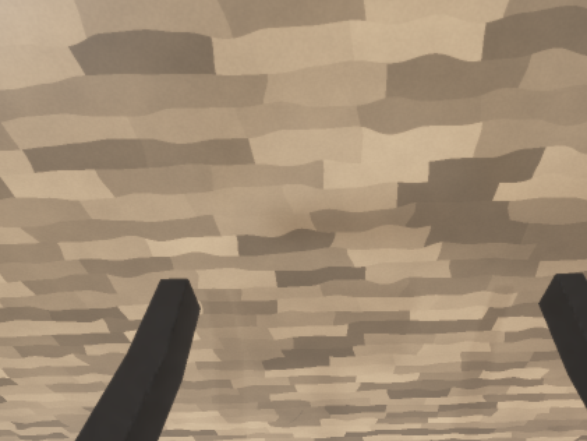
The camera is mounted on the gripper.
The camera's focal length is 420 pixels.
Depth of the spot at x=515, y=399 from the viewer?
~0.230 m
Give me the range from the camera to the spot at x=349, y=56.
~0.101 m
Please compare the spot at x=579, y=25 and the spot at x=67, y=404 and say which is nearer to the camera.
the spot at x=579, y=25
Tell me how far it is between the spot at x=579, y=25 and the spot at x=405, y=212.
~0.069 m
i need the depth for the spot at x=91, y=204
~0.143 m
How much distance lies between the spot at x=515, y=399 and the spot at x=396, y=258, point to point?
~0.146 m
